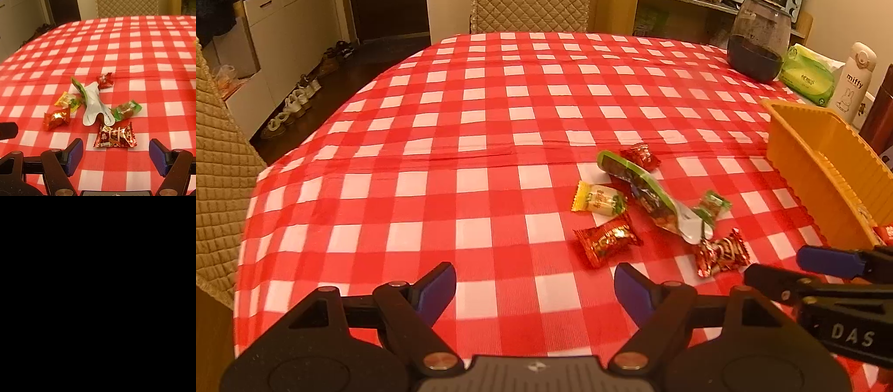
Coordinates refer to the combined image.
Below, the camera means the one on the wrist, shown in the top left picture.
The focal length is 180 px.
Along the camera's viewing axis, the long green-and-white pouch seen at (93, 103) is 25 cm out.
